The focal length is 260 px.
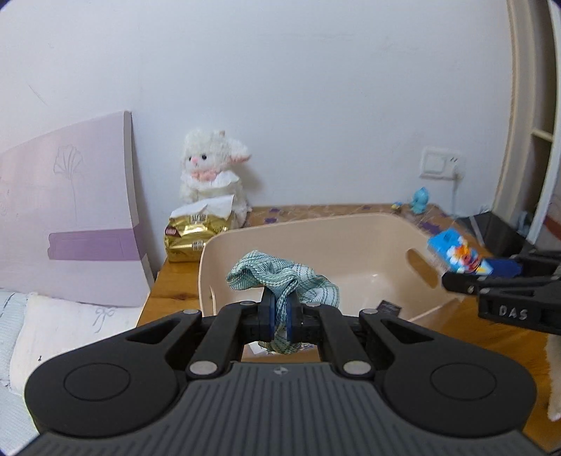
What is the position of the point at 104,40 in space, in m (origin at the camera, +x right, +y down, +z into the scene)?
(-0.455, -0.489, 0.419)

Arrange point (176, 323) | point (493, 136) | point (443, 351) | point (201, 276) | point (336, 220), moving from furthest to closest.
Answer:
point (493, 136)
point (336, 220)
point (201, 276)
point (176, 323)
point (443, 351)

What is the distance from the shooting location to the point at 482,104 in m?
0.559

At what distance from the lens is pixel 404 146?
0.625 meters

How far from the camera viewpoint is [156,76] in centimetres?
49.6

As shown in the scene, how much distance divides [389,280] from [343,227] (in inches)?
4.82

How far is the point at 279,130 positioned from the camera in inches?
23.34

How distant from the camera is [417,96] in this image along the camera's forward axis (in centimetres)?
55.7

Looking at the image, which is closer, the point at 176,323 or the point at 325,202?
the point at 176,323

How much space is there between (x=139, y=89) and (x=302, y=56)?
39.8 cm

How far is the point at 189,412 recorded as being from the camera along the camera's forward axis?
4.3 centimetres

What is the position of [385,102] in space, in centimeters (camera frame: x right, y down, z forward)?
(26.0, -31.9, 56.7)

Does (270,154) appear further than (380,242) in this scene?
Yes

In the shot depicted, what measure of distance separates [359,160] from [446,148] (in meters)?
0.285

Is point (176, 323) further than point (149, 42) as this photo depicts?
No

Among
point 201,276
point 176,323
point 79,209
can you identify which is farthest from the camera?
point 79,209

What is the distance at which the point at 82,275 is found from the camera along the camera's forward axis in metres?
0.616

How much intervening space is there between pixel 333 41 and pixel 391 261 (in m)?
0.504

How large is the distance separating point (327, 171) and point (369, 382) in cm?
63.2

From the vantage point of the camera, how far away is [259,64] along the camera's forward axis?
0.511 meters

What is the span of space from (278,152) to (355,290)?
0.380 m

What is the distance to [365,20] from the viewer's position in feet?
1.506

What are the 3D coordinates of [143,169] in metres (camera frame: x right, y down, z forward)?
(-0.359, -0.157, 0.606)
